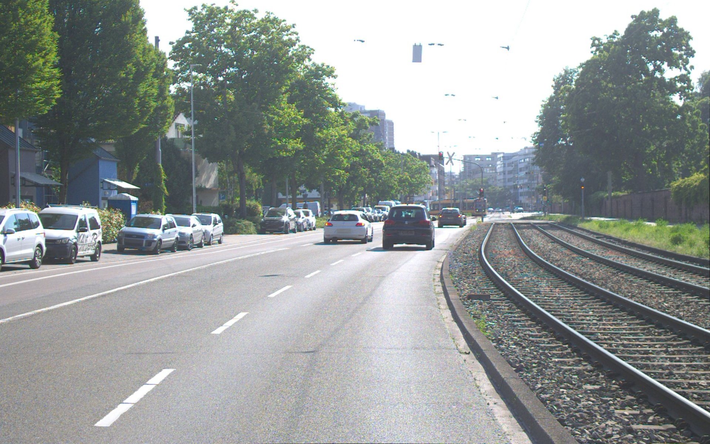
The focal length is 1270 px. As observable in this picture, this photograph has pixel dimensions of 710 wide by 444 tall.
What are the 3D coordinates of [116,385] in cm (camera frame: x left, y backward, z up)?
(197, -1056, -139)

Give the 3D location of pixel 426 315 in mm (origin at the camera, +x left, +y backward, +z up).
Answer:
(-1009, -17305, -1325)

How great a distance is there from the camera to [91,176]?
6110 cm

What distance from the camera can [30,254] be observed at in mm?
35306

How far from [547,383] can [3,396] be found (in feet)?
14.5

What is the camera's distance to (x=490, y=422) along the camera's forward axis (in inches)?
349

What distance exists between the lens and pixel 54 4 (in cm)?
4667

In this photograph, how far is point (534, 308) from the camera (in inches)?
725

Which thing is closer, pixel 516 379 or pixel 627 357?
pixel 516 379

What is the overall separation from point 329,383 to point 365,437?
254 centimetres

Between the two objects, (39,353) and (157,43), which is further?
(157,43)

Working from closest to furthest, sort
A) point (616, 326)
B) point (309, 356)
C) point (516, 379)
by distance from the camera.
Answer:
point (516, 379), point (309, 356), point (616, 326)

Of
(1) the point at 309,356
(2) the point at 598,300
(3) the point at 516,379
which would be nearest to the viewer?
(3) the point at 516,379

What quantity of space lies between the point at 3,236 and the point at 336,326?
20175mm

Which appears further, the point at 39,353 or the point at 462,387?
the point at 39,353

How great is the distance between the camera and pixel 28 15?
44.0m

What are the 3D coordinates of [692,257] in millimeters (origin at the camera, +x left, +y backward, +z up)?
(-9099, -33897, -1065)

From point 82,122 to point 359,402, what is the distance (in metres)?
46.4

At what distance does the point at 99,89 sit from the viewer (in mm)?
53917

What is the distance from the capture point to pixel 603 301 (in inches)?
817

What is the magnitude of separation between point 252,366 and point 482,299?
8786 millimetres

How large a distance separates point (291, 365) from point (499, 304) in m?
7.95

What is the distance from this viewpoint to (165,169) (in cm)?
7707
